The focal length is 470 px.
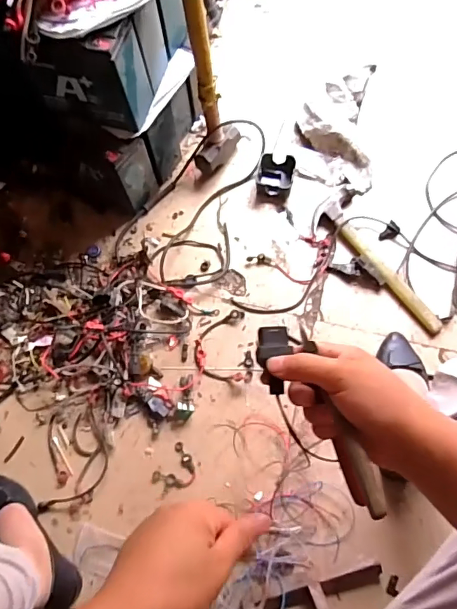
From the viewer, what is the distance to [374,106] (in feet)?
3.318

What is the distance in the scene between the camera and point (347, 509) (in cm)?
74.8

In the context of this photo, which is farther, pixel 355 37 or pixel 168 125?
pixel 355 37

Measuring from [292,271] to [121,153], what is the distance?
37.3cm

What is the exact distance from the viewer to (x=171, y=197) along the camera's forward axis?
3.155 ft

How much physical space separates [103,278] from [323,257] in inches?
16.50

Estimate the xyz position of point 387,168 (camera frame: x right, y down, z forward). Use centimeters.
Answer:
(32.0, -27.4, 94.9)

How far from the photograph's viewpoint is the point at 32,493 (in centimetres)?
77.6

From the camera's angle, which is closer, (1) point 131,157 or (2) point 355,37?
(1) point 131,157

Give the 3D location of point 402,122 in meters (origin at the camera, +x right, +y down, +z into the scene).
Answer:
(0.366, -0.385, 0.994)

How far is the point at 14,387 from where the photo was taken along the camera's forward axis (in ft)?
2.752

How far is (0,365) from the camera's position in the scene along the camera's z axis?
85.4cm

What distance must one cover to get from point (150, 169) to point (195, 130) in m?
0.181

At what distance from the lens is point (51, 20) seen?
659 millimetres

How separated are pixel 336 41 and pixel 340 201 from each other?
45.4 cm

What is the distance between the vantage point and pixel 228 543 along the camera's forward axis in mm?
349

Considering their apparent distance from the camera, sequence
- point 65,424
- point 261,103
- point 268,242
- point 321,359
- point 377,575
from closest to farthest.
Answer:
point 321,359 → point 377,575 → point 65,424 → point 268,242 → point 261,103

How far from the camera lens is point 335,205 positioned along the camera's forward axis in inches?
35.82

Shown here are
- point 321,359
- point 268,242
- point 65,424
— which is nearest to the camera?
point 321,359

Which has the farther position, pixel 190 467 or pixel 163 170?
pixel 163 170

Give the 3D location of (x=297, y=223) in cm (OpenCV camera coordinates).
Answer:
(13.5, -15.8, 92.2)

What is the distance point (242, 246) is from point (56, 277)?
364 mm

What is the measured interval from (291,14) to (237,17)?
0.135 m
